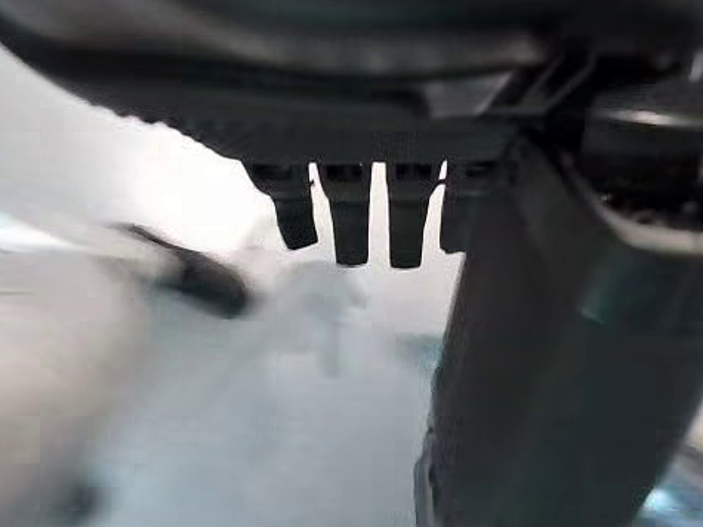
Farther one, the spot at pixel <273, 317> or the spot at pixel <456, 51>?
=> The spot at pixel <273, 317> is more distant.
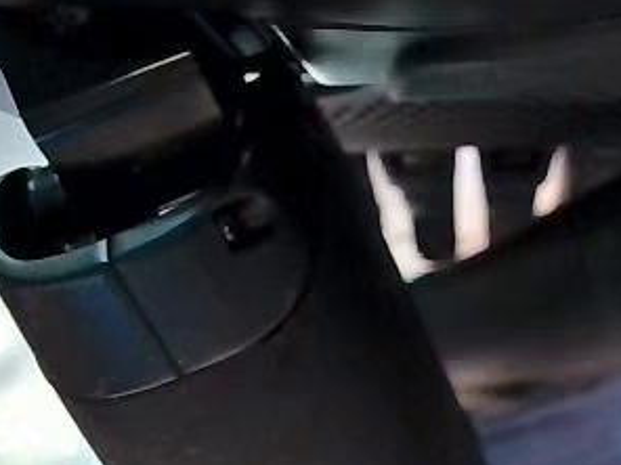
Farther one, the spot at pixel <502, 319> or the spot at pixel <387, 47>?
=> The spot at pixel <502, 319> is more distant.
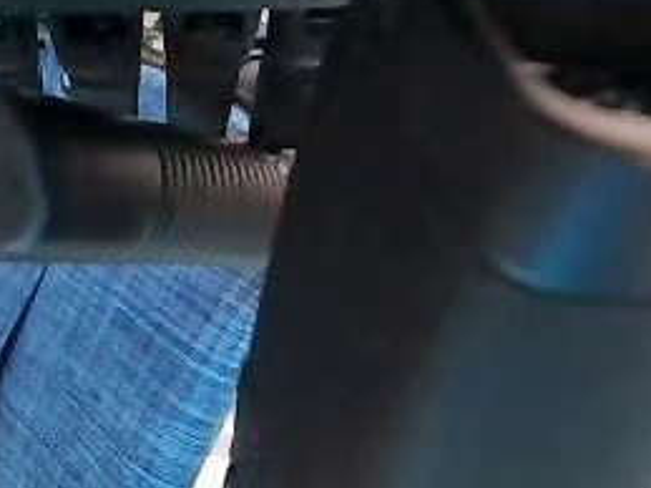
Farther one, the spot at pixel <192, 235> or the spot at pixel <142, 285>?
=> The spot at pixel <142, 285> is more distant.
